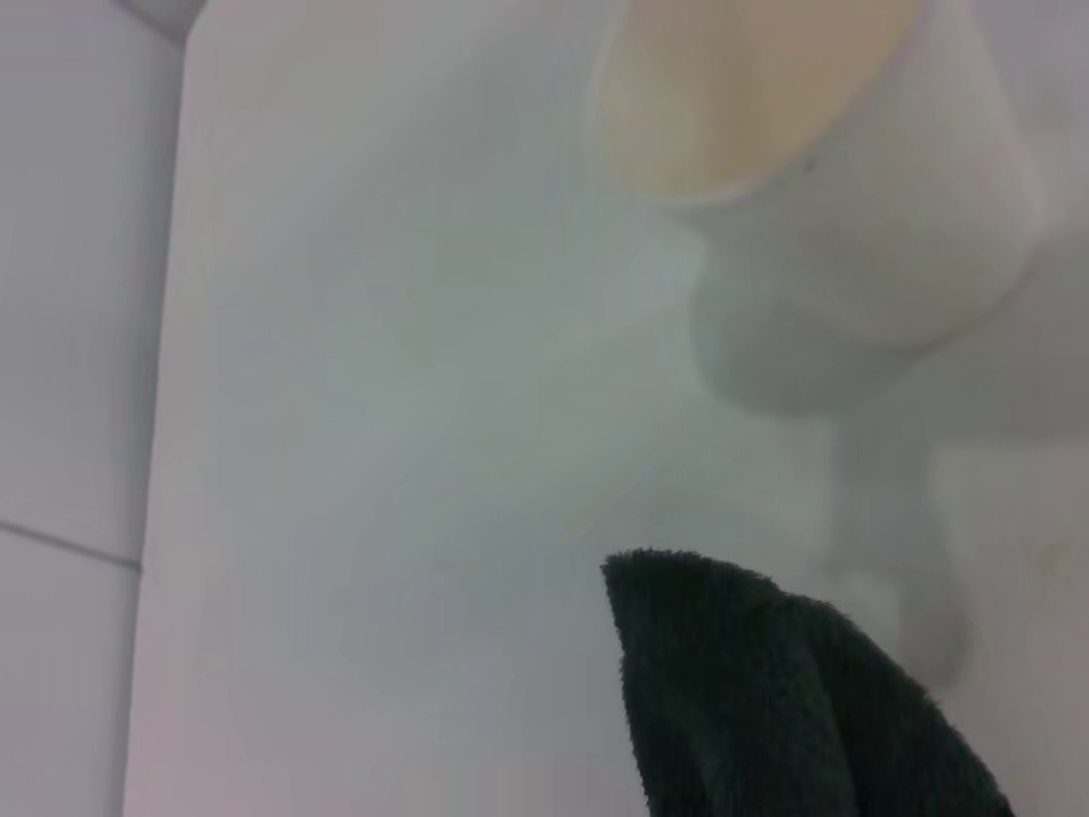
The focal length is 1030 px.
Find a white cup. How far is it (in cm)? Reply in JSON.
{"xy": [894, 211], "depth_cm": 18.4}
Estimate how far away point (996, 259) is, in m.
0.211
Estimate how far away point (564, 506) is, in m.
0.287
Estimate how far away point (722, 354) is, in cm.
27.0
